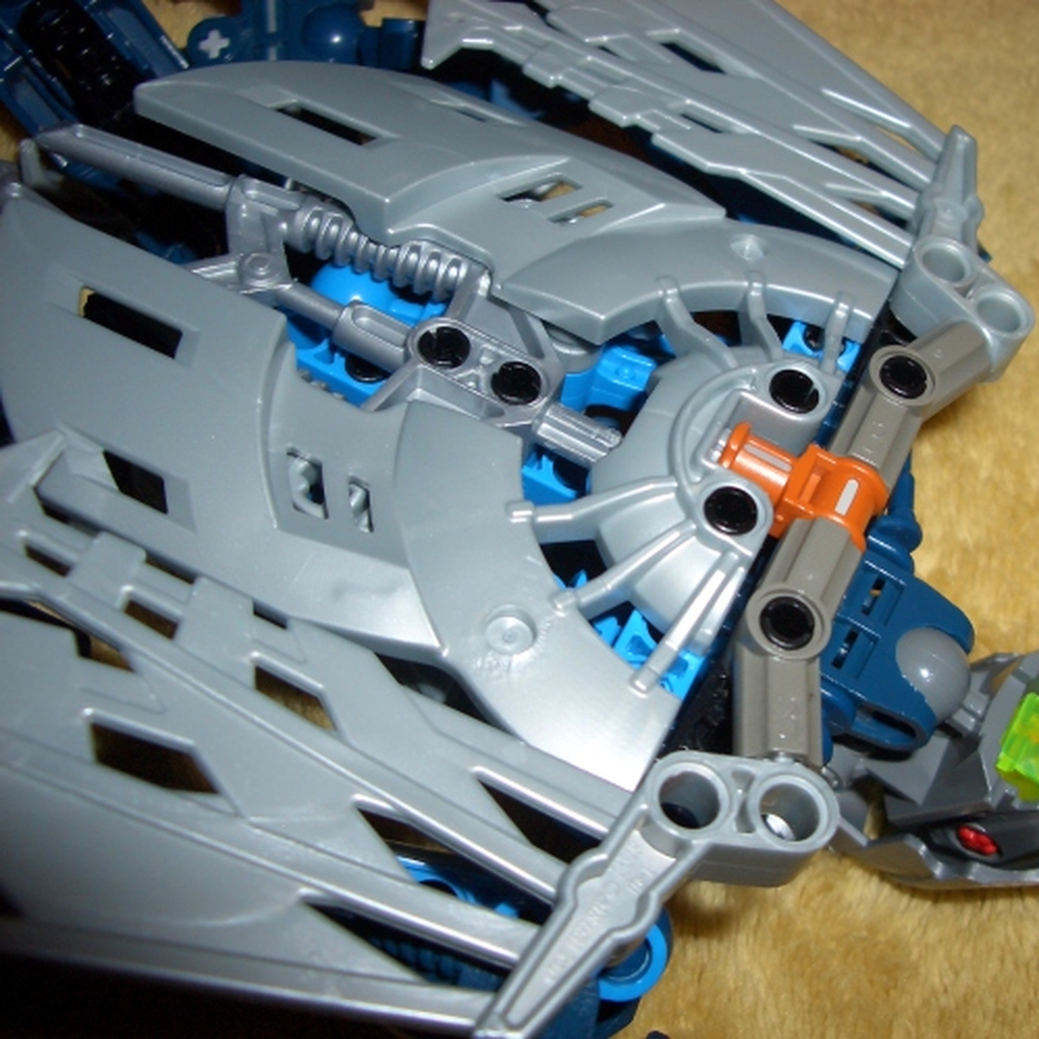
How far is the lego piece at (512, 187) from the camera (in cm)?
15.0
